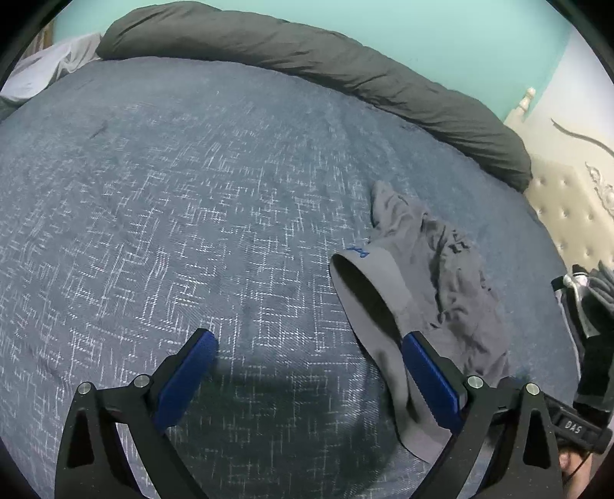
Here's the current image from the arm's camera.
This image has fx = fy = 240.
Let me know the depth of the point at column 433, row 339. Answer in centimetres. The point at column 433, row 339 sits about 15.4 cm away.
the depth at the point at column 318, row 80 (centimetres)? 50.2 cm, roughly.
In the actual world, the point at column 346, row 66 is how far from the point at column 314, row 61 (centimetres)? ~9.4 cm
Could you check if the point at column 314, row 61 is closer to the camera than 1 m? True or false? true
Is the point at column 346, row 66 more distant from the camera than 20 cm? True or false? true
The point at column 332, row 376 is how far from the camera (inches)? 5.2 in from the camera.
